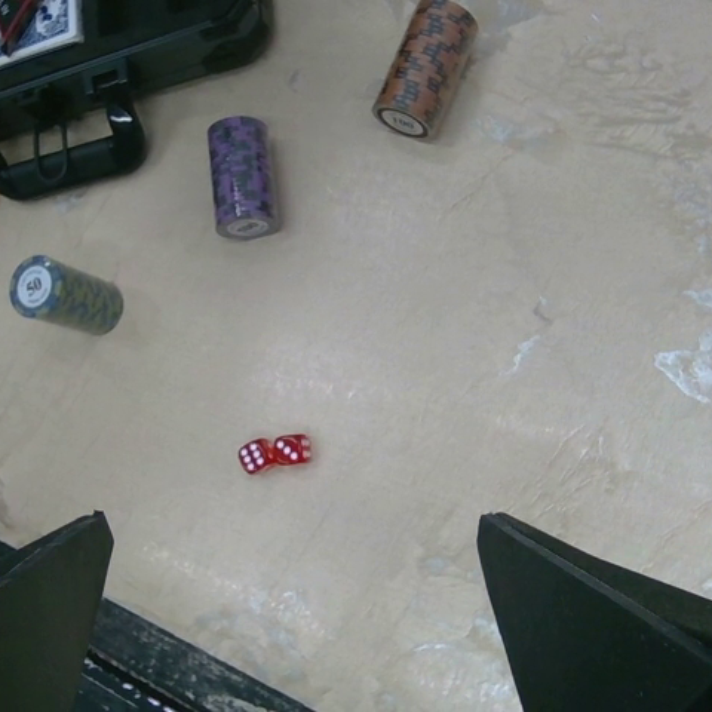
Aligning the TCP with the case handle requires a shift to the left.
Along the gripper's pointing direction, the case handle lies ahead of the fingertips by 35 centimetres.
